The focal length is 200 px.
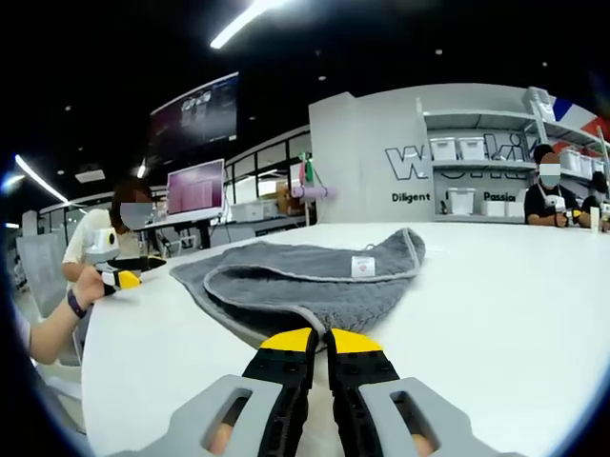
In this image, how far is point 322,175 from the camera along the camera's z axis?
2885mm

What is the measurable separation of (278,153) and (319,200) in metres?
1.967

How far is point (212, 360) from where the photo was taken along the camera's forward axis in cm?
13.3

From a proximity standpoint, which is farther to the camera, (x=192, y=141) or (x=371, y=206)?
(x=371, y=206)

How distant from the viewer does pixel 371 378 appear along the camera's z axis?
6.4cm

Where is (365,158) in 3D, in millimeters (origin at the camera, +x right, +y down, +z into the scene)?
(693, -1154, 2679)

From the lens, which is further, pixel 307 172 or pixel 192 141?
pixel 307 172

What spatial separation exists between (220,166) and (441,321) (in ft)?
3.110

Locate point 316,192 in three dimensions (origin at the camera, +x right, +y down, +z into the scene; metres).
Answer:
(-0.001, -0.598, 2.570)

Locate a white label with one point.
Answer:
(362,267)

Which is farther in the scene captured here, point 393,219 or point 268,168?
point 268,168

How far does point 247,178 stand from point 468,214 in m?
4.814

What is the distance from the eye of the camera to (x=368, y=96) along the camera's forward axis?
243.6 centimetres

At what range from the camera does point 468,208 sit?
1.701m

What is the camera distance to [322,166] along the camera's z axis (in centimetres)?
286.2

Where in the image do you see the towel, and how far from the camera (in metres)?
(305, 281), 0.275 metres

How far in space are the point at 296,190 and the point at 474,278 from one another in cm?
232.6

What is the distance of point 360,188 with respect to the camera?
274.5 cm

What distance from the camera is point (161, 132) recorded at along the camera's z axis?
686 millimetres
